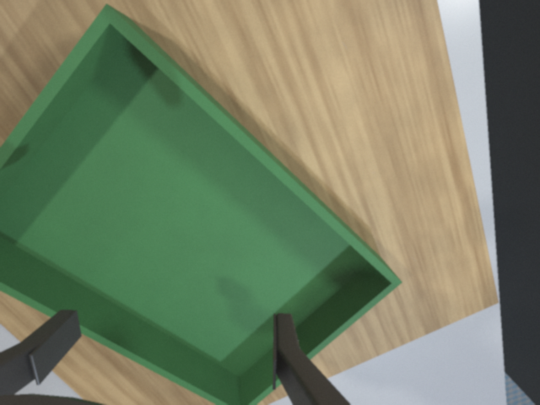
**Range to the tray at pixel column 170, row 224?**
21.4 cm

**Is the spot at column 149, row 84 less than 40 cm from the camera? (Y/N)**
Y

**So how far away from us is the spot at column 99, row 103 in this picture?**
18.2 cm

